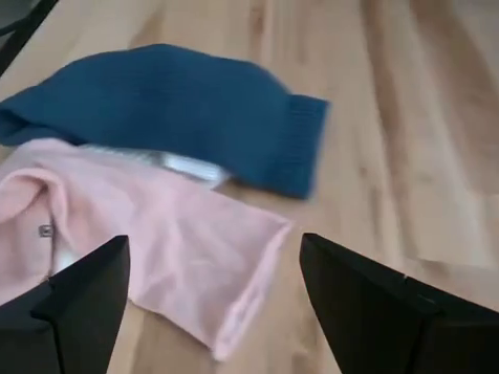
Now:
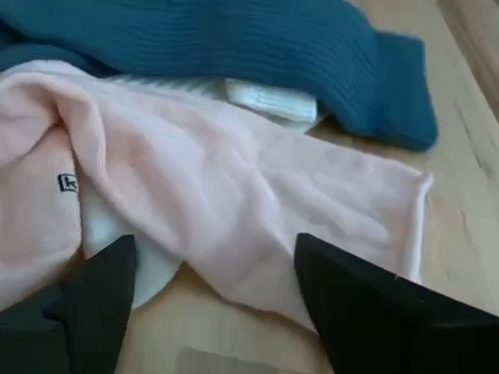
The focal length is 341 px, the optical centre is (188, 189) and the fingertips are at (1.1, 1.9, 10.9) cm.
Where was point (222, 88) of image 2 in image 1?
[158, 155]
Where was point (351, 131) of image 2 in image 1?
[251, 185]
